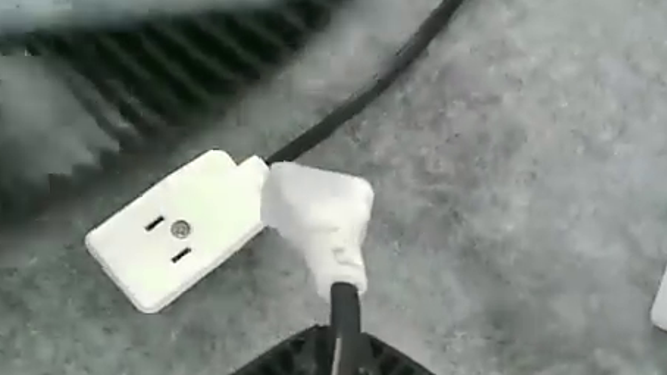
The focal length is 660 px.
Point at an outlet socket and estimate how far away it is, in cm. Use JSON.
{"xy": [172, 244], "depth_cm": 19.5}
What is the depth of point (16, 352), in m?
0.212
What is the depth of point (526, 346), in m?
0.234
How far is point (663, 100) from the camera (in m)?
0.231
